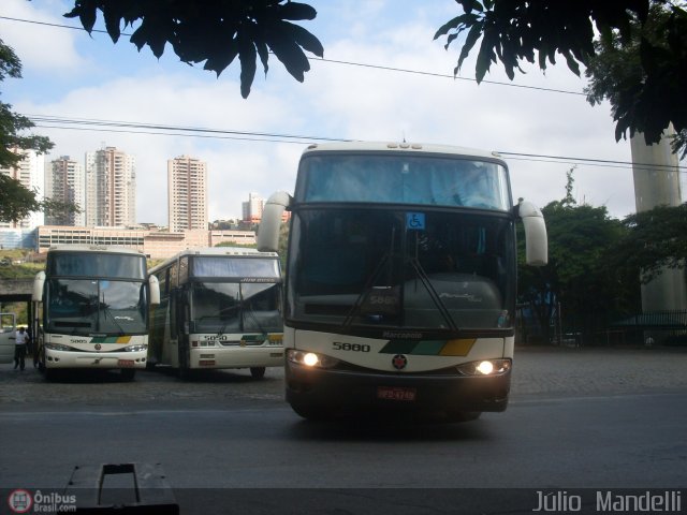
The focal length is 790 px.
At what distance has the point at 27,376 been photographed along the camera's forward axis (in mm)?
24391

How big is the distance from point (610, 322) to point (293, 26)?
42510 mm

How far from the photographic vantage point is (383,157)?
977 cm

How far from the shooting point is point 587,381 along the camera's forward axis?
63.6 ft

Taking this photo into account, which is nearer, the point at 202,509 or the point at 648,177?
the point at 202,509

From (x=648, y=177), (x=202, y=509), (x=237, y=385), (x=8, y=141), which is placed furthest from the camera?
(x=648, y=177)

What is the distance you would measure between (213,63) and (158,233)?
63683 millimetres

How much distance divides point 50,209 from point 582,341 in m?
28.5

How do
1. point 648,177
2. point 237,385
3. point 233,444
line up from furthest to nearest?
point 648,177 > point 237,385 > point 233,444

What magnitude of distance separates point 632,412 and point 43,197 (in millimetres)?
23545

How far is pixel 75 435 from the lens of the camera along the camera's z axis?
959 centimetres

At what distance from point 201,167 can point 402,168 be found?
2604 inches

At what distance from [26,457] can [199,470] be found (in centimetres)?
195

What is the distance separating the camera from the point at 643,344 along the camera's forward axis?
40719mm

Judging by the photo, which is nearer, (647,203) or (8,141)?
(8,141)

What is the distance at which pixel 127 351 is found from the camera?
20250mm

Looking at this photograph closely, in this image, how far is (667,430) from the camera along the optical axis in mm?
10102

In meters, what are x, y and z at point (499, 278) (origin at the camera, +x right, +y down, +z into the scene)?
(1.85, 0.25, 9.37)

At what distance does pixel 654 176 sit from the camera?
146 feet

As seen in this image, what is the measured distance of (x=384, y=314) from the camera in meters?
8.98

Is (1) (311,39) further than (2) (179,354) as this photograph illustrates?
No

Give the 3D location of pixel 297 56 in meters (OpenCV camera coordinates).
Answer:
(-0.27, -1.18, 4.63)

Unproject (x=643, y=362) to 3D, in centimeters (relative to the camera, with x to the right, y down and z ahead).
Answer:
(1010, 352, 2666)
